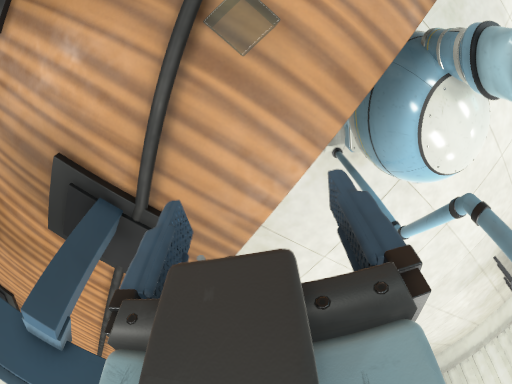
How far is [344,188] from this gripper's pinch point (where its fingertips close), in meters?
0.057

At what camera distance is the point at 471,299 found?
2.508m

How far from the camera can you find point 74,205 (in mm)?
368

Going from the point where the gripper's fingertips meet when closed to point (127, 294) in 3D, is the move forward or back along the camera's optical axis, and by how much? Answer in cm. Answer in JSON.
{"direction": "back", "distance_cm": 7.0}

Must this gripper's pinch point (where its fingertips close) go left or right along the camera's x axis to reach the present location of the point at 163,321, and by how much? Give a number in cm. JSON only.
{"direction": "left", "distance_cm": 1.9}

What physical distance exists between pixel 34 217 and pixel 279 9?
2.115 feet

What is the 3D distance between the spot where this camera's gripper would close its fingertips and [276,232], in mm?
1473

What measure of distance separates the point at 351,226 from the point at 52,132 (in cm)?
47.2

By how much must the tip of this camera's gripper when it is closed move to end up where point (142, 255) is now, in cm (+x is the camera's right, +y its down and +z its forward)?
(-5.6, 2.4, -4.7)

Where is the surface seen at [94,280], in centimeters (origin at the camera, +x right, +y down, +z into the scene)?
(-41.8, 22.9, 51.9)

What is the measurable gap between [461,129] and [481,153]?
1.464 meters

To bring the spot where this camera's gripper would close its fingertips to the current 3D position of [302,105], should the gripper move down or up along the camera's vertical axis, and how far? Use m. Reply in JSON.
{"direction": "up", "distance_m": 0.128}

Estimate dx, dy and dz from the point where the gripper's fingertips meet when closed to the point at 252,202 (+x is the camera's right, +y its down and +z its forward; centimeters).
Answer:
(-0.6, 1.0, 24.8)

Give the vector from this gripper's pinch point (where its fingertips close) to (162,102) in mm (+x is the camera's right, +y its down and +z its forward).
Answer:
(-124, -127, 141)

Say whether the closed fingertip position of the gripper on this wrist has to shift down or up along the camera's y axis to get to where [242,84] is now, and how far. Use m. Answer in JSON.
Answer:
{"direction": "up", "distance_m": 0.151}

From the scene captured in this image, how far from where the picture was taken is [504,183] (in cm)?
146.2

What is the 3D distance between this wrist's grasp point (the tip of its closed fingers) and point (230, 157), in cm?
21.8

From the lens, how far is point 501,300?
2.891 m

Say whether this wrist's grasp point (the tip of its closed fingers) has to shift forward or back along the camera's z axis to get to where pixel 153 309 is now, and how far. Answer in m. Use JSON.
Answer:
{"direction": "back", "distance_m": 0.088}

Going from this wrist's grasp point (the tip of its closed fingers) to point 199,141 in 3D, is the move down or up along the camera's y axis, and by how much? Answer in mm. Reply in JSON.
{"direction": "up", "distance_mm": 81}
